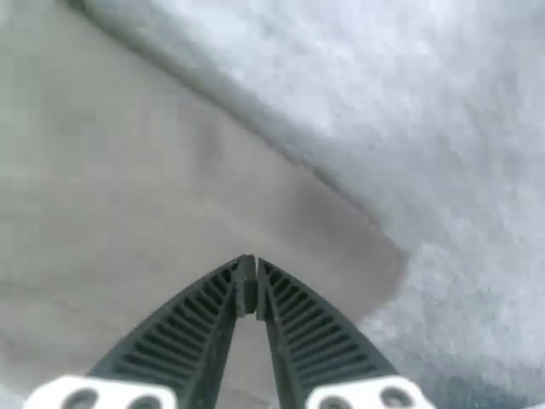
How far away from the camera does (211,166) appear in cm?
17.2

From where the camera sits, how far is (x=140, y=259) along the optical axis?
18.4 cm

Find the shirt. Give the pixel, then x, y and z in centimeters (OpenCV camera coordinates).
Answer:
[129,214], at (-7.0, 0.4, 17.7)

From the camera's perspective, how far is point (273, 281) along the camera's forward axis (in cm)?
12.2

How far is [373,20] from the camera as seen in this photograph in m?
0.16

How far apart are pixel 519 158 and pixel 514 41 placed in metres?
0.05

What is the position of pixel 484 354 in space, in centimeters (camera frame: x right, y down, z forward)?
(11.1, 8.1, 20.9)

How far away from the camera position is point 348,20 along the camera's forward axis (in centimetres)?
15.7

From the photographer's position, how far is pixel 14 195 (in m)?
0.17

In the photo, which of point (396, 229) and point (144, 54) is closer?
point (144, 54)

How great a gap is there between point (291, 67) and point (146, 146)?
0.07 m

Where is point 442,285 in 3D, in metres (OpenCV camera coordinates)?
(0.082, 0.040, 0.195)

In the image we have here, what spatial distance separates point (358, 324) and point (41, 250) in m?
0.16

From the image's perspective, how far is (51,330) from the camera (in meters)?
0.19

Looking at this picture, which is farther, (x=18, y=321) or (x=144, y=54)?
(x=18, y=321)

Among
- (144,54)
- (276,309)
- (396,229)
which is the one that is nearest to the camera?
(276,309)

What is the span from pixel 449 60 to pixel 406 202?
6.4 cm

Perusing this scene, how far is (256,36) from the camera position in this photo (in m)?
0.16
